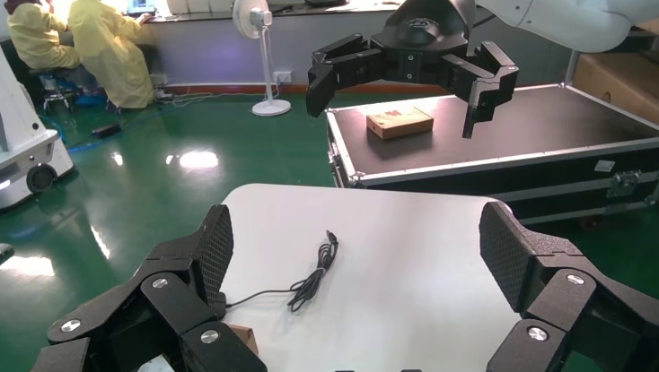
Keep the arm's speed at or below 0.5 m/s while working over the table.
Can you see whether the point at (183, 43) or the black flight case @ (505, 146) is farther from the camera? The point at (183, 43).
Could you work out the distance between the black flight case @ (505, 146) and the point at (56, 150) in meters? 2.51 m.
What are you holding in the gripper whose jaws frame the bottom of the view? I am not holding anything; the jaws are open and empty.
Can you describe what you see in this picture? Open black gripper jaws frame a white table with a bundled black cable on it, while another robot gripper, a black case with a small cardboard box on top, a white fan and people in yellow gowns are visible beyond on a green floor.
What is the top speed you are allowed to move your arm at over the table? My arm may move at up to 0.5 m/s over the table.
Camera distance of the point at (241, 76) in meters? 3.60 m.
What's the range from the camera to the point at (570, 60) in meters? 2.83 m.
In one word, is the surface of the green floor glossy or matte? Glossy
